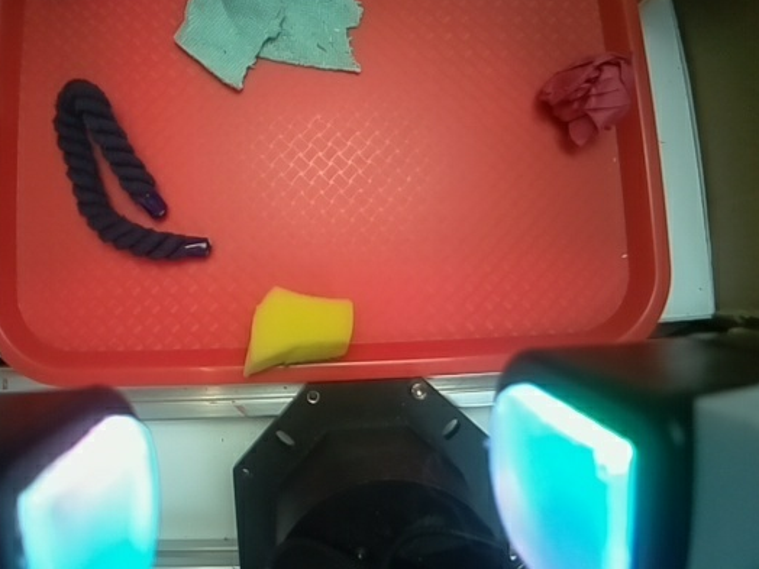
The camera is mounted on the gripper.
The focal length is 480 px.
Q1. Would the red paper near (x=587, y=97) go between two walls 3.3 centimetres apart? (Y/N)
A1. N.

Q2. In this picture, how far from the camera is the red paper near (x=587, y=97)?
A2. 26.2 centimetres.

